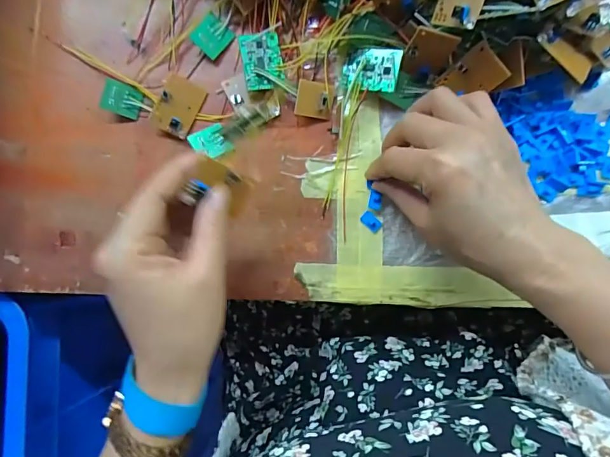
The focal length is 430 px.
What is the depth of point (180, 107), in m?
0.332
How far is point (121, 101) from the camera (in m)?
0.344
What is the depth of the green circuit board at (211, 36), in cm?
34.3
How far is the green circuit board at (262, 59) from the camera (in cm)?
33.1
